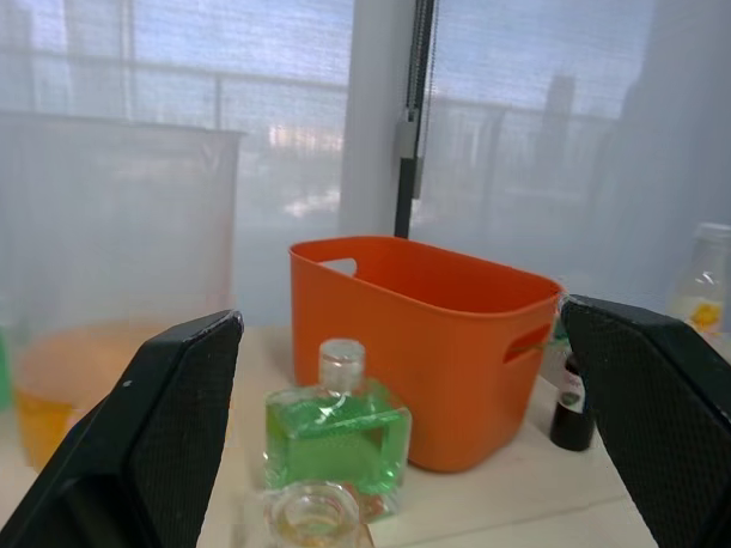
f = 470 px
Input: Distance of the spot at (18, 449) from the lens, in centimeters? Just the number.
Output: 36.1
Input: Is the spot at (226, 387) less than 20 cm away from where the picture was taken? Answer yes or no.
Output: yes
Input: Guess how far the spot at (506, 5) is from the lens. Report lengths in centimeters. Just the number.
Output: 77.3
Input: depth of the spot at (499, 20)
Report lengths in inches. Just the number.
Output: 30.5
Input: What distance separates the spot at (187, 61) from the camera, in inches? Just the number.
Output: 25.1
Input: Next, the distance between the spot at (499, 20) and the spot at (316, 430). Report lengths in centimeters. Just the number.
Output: 74.9
